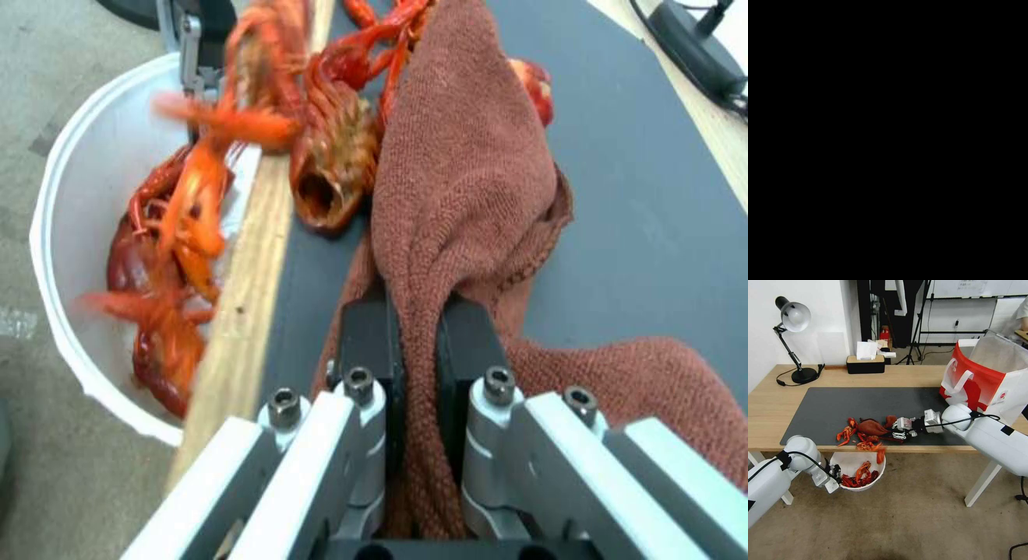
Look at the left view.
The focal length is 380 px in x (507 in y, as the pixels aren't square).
- Depth order question: does the point at (x=513, y=196) come after the point at (x=37, y=86) going away from the camera? Return a boolean.
- false
- Depth order question: does the point at (x=129, y=36) come after the rust-brown cloth at (x=460, y=195) going away from the camera? Return a boolean.
- true
- Depth order question: does the point at (x=62, y=80) come after the point at (x=365, y=287) going away from the camera? Return a boolean.
- true
